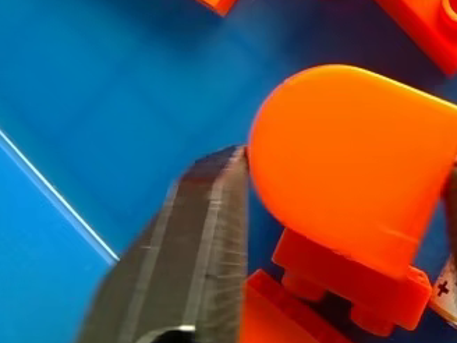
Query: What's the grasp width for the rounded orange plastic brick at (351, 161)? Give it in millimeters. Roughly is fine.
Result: 33 millimeters
